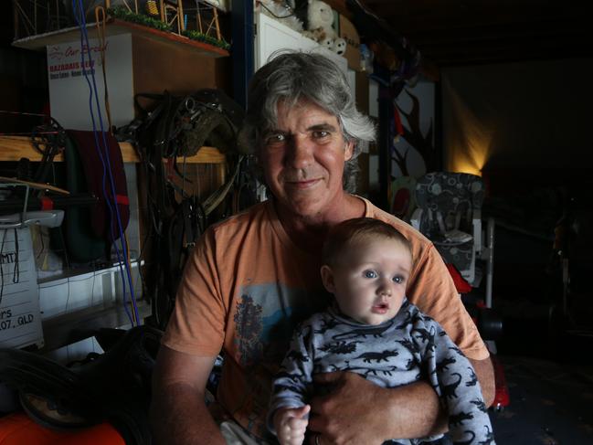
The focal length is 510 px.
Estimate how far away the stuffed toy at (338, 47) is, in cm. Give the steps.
Endpoints: (339, 37), (339, 55)
Real size ≈ 14.3 cm
Size in pixels = 55 − 37 = 18 px
Distance from the camera = focal length × real size ÷ size in pixels = 510 × 14.3 ÷ 18 = 405.2 cm
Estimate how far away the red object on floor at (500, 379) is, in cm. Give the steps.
Endpoints: (496, 356), (498, 410)
Real size ≈ 28.6 cm
Size in pixels = √((498 − 496)² + (410 − 356)²) = 54 px
Distance from the camera = focal length × real size ÷ size in pixels = 510 × 28.6 ÷ 54 = 270.1 cm
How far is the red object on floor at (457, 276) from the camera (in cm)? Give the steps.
Endpoints: (445, 263), (470, 292)
Real size ≈ 21.2 cm
Size in pixels = √((470 − 445)² + (292 − 263)²) = 38 px
Distance from the camera = focal length × real size ÷ size in pixels = 510 × 21.2 ÷ 38 = 284.5 cm
